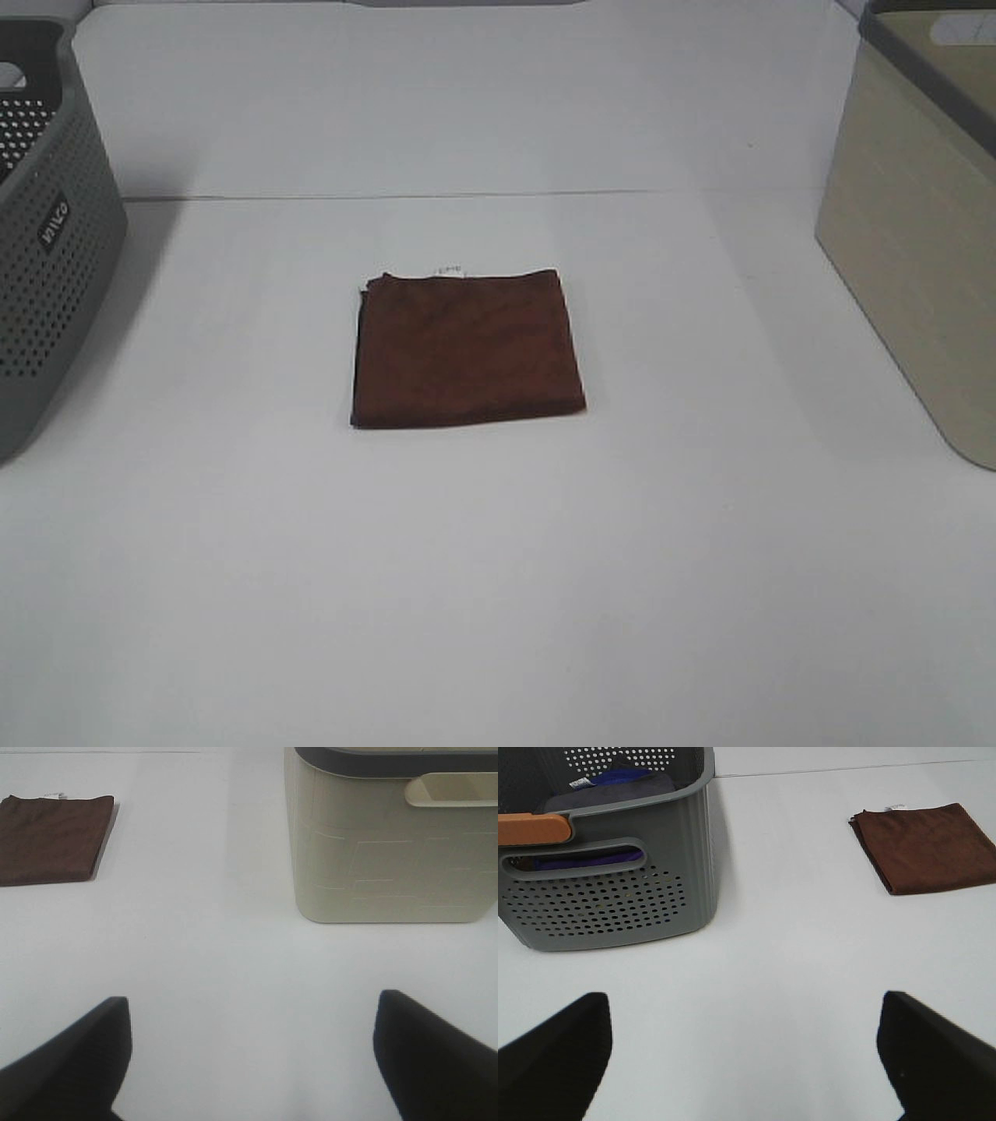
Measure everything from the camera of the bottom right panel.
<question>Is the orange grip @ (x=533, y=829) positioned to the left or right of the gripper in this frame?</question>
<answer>left</answer>
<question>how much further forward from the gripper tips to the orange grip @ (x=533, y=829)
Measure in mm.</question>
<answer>191</answer>
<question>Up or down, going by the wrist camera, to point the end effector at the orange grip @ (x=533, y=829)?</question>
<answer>up</answer>
